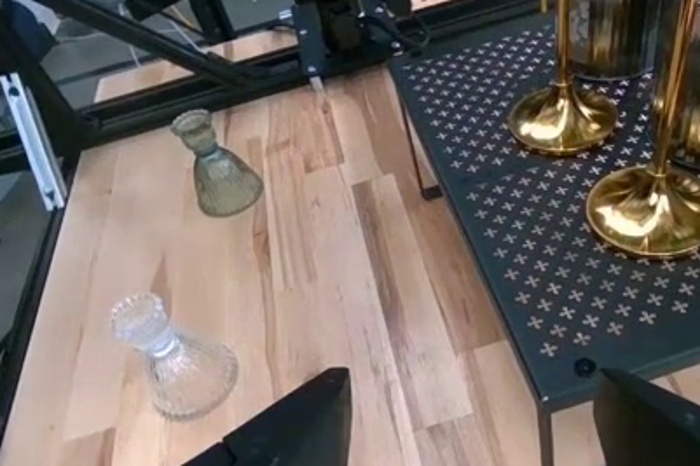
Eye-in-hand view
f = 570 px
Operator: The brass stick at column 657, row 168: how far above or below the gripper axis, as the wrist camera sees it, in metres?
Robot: 0.016 m up
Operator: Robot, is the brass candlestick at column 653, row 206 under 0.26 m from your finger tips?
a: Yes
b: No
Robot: a
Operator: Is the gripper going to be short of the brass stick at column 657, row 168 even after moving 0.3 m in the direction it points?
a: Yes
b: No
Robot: b
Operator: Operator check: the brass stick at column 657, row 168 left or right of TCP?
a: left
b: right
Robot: b
